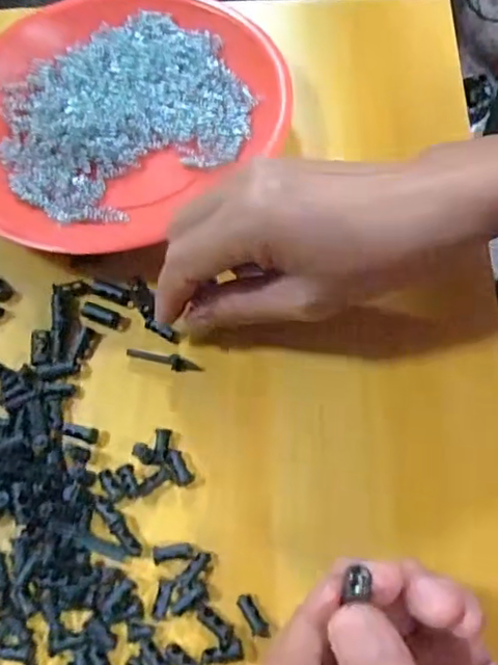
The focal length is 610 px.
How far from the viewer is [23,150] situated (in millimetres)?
365

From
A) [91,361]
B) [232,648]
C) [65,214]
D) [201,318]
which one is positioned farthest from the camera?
[65,214]

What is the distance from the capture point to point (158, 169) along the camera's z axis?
0.36m

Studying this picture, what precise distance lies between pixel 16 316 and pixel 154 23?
0.20 metres

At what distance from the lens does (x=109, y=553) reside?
27.2 centimetres

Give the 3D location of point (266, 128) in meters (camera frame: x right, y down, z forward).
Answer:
(0.010, -0.117, 0.352)

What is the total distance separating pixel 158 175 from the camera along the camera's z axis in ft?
1.17

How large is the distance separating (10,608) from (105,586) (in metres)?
0.04

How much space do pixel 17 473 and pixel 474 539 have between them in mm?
206

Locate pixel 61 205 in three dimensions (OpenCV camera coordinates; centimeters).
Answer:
(-10.3, -7.1, 35.1)

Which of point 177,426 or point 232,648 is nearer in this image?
point 232,648

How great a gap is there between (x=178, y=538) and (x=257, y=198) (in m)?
0.15

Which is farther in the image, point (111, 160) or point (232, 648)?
point (111, 160)

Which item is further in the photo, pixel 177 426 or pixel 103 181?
pixel 103 181

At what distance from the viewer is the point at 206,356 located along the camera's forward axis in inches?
12.18

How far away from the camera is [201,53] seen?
0.38 meters

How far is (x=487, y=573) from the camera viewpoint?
0.26m

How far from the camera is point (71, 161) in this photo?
360 millimetres

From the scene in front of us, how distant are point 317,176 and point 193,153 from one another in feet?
0.42

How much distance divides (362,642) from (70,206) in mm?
270

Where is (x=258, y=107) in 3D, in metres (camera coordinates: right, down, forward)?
(0.006, -0.130, 0.355)

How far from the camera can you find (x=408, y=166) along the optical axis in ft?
0.85

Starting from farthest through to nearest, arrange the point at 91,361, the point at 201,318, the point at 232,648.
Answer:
1. the point at 91,361
2. the point at 201,318
3. the point at 232,648
